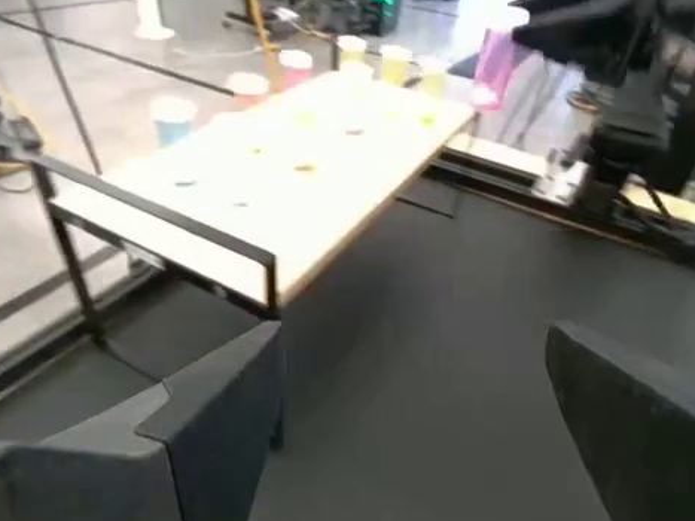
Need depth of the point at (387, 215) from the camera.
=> Close to 64.7 centimeters.
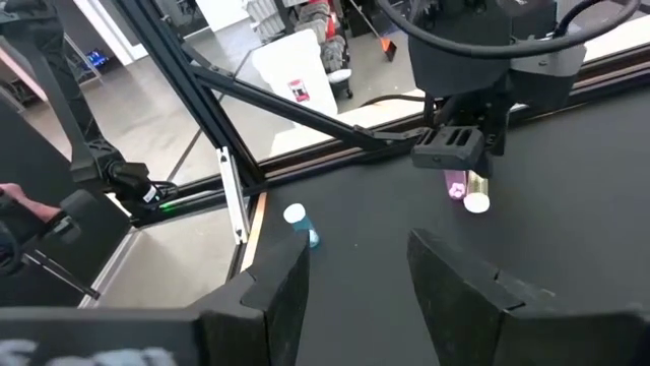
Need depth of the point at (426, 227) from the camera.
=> Close to 39.5 centimeters.
